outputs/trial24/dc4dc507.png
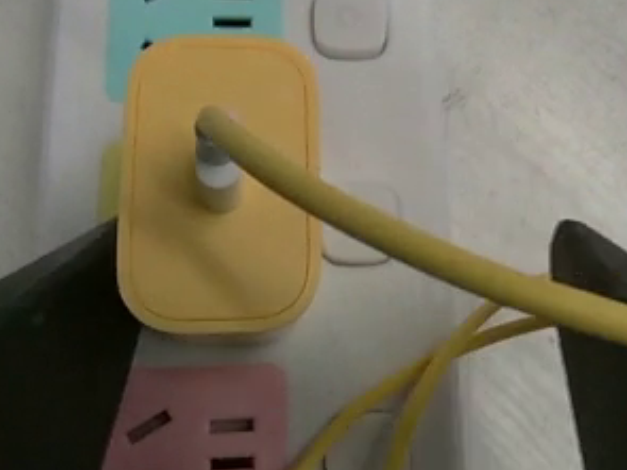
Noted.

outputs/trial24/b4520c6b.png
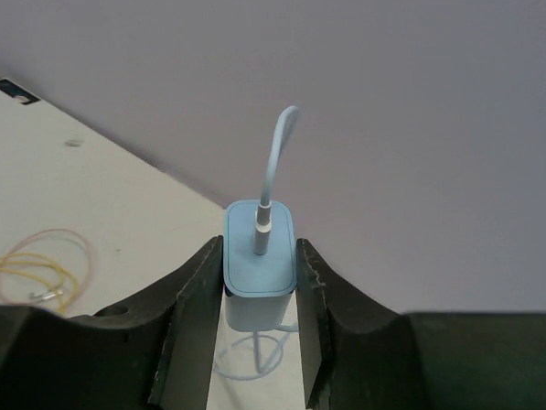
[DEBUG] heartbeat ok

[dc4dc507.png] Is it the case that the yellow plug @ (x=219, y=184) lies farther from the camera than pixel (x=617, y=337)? yep
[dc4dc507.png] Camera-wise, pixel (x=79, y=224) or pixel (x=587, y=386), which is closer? pixel (x=587, y=386)
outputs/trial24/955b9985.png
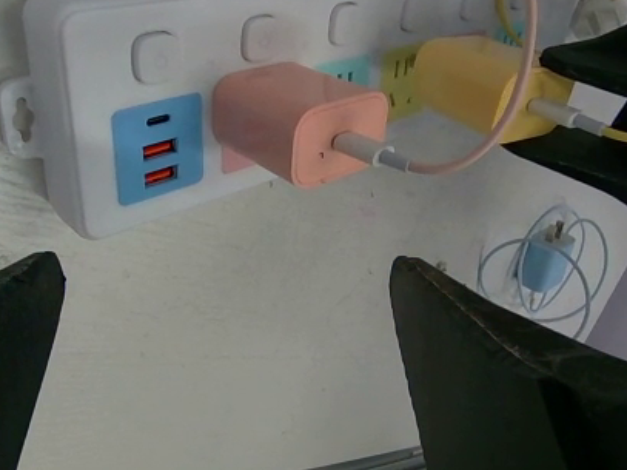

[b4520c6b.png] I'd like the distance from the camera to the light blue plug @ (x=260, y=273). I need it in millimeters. ~135 mm
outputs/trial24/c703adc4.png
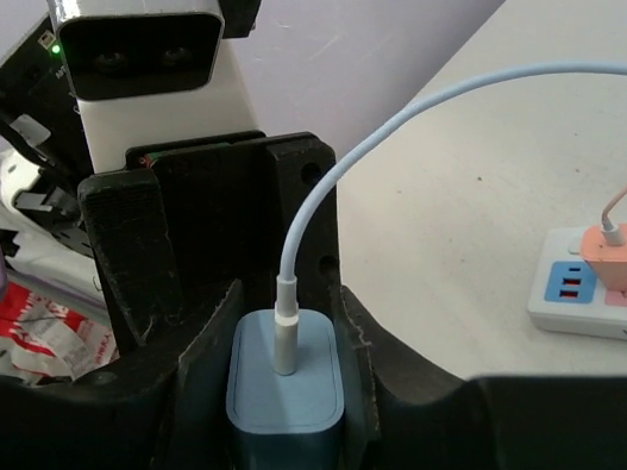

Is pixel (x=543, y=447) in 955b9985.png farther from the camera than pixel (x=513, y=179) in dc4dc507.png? nope
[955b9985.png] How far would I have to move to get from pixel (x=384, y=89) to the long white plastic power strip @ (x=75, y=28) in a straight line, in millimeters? ~144 mm
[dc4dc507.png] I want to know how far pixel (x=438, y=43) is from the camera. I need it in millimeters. ~199 mm
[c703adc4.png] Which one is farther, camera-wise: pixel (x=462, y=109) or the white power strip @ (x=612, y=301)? pixel (x=462, y=109)
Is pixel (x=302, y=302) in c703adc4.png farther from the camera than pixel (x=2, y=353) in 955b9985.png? yep
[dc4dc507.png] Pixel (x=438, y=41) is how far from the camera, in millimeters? ~199 mm
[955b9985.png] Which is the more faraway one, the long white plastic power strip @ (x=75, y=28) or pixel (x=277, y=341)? pixel (x=277, y=341)
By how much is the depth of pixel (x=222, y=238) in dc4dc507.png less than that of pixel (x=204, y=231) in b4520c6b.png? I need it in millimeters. 451 mm
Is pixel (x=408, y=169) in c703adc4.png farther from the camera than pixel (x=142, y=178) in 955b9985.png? yep
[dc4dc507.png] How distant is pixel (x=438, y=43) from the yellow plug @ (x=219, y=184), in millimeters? ~108 mm
